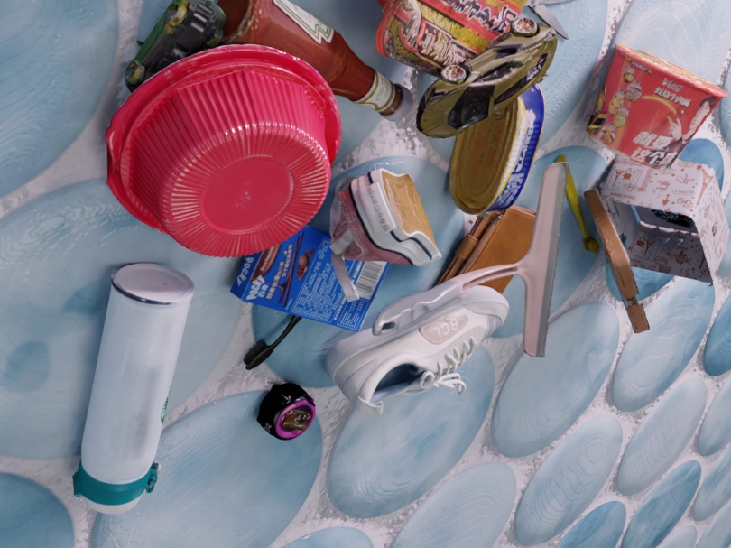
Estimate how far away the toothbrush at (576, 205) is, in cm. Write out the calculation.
Edges: (557, 156), (594, 253)
Physical size across the line of sight ≈ 13.2 cm
Size in the image = √((594 - 557)² + (253 - 156)²) = 104 px
Focal length ≈ 830 px
Depth = focal length × physical size / size in the image = 830 × 13.2 / 104 = 105.3 cm
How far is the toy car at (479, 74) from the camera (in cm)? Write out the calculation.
Edges: (416, 128), (556, 32)
Physical size across the line of sight ≈ 15.2 cm
Size in the image = √((556 - 416)² + (128 - 32)²) = 170 px
Depth = focal length × physical size / size in the image = 830 × 15.2 / 170 = 74.2 cm
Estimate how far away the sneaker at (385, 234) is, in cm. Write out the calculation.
Edges: (381, 167), (417, 266)
Physical size across the line of sight ≈ 9.7 cm
Size in the image = √((417 - 381)² + (266 - 167)²) = 105 px
Depth = focal length × physical size / size in the image = 830 × 9.7 / 105 = 76.7 cm
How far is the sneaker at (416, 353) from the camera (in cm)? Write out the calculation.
Edges: (329, 376), (508, 308)
Physical size across the line of sight ≈ 21.3 cm
Size in the image = √((508 - 329)² + (376 - 308)²) = 191 px
Depth = focal length × physical size / size in the image = 830 × 21.3 / 191 = 92.6 cm
